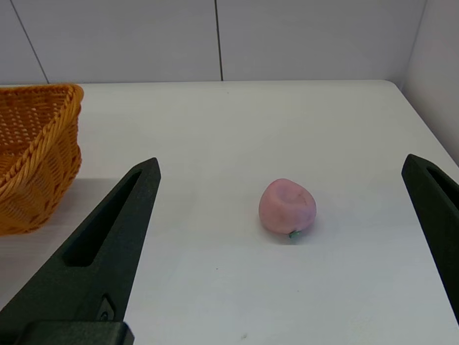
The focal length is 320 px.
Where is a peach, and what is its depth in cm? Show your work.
Location: (286, 201)
Endpoints: (261, 196), (312, 221)
Apparent span = sqrt((312 - 261)^2 + (221 - 196)^2) = 57 px
Physical span: about 5.8 cm
Depth = focal length * physical span / apparent span = 320 * 5.8 / 57 = 32.6 cm
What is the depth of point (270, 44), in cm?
64.6
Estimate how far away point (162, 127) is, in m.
0.542
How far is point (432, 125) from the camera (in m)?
0.564
